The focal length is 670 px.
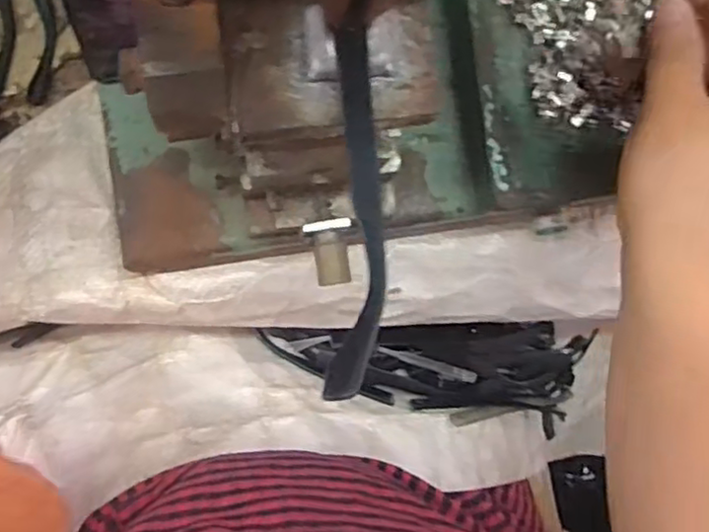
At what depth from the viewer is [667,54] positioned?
1.136 ft

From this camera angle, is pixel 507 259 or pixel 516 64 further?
pixel 507 259

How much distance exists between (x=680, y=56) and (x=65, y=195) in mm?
362

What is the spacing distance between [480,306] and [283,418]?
16.5 centimetres

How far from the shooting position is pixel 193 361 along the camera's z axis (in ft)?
1.660

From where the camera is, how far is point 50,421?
489 mm

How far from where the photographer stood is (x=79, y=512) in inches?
16.91

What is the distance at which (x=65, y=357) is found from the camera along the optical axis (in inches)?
21.49

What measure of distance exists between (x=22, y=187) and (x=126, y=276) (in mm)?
91

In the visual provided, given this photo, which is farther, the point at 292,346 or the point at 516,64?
the point at 292,346

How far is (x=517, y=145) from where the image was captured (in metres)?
0.406

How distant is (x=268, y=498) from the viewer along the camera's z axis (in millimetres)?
358

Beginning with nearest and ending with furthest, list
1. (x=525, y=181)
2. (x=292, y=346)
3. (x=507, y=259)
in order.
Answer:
(x=525, y=181) < (x=507, y=259) < (x=292, y=346)

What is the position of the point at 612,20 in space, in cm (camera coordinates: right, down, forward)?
(14.8, -14.5, 42.8)

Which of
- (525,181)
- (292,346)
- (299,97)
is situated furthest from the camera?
(292,346)

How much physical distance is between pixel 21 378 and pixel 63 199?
0.680 ft

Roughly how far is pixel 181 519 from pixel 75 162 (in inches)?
9.68

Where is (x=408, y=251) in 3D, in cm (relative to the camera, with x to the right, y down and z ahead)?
(3.3, -0.9, 47.1)

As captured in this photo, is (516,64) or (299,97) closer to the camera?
(299,97)

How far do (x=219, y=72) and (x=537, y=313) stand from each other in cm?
33.8

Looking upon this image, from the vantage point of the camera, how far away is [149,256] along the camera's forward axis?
0.400 metres

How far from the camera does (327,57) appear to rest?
25.4 cm

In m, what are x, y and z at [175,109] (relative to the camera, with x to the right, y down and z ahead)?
(-0.071, -0.061, 0.256)
